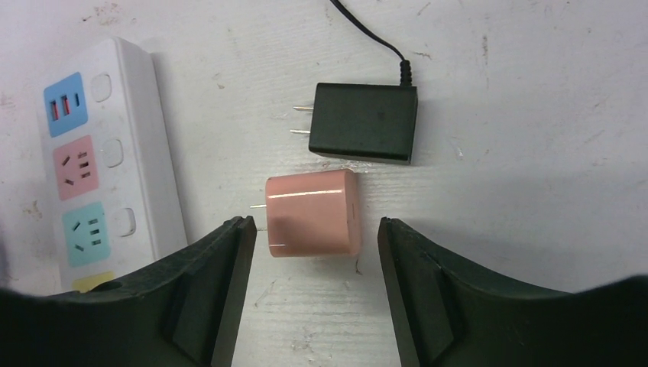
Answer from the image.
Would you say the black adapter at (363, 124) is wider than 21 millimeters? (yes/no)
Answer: yes
